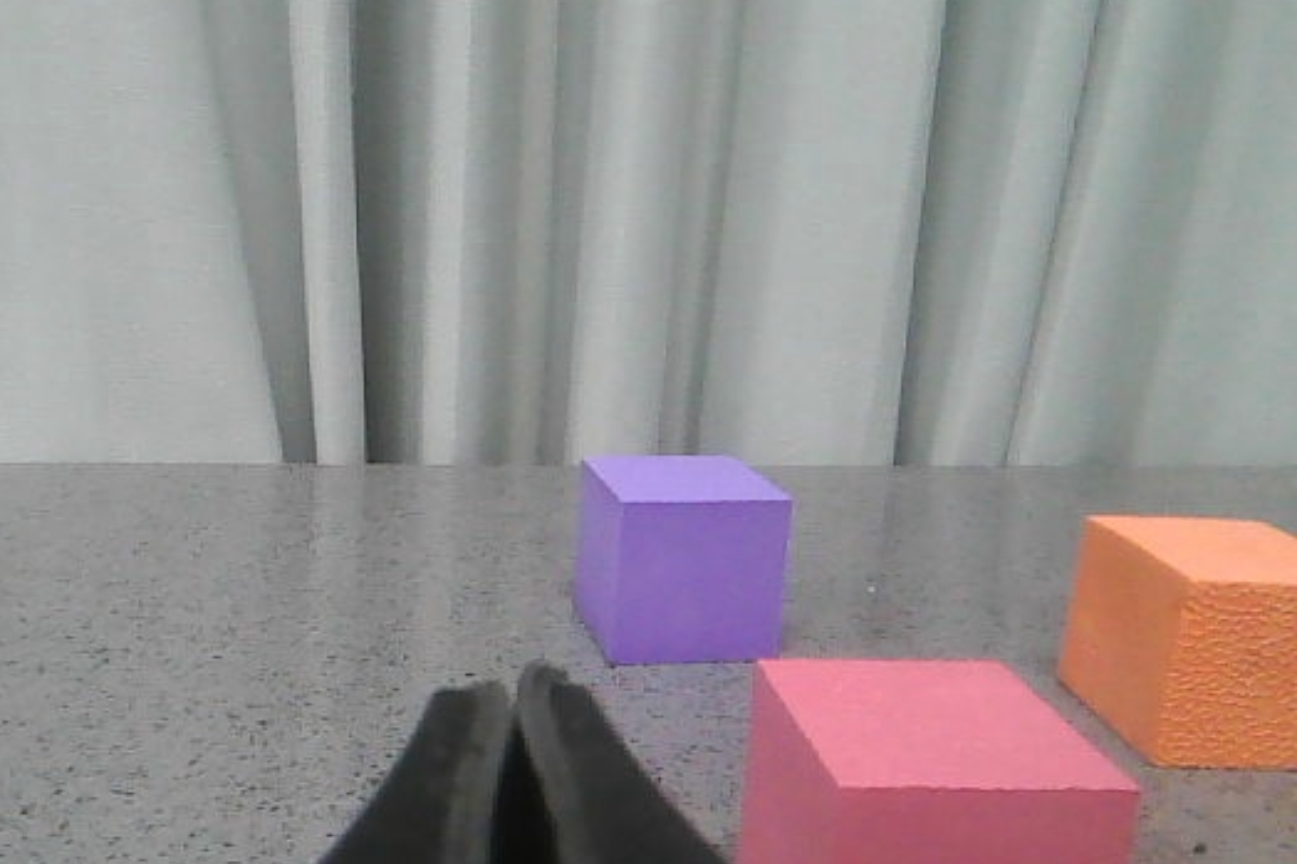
Operator: For a two-finger grasp, how wide is the purple cube at pixel (x=684, y=540)? I need it in inches. No need to be exact. Tell me briefly.
Robot: 3 inches
Operator: If I drew a straight line from the orange cube at pixel (x=1179, y=649) to the purple cube at pixel (x=684, y=540), how long would it be? I need it in inches. No need to be exact. Tell me briefly.
Robot: Close to 6 inches.
